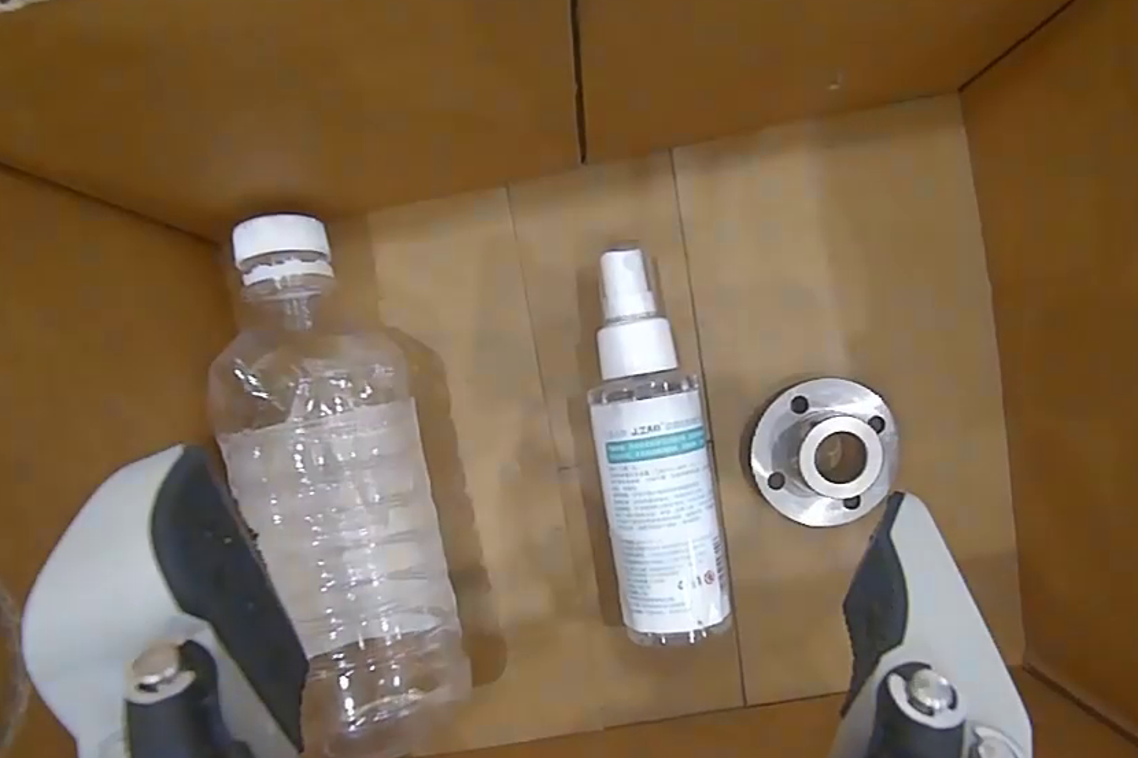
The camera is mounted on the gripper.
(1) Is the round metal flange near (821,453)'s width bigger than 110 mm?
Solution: No.
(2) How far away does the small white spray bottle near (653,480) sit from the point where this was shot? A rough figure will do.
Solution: Roughly 22 cm from the viewpoint.
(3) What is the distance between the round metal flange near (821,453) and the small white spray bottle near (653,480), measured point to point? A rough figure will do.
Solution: That's roughly 7 cm.
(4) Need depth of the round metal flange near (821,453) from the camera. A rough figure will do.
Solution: The round metal flange near (821,453) sits about 25 cm away.
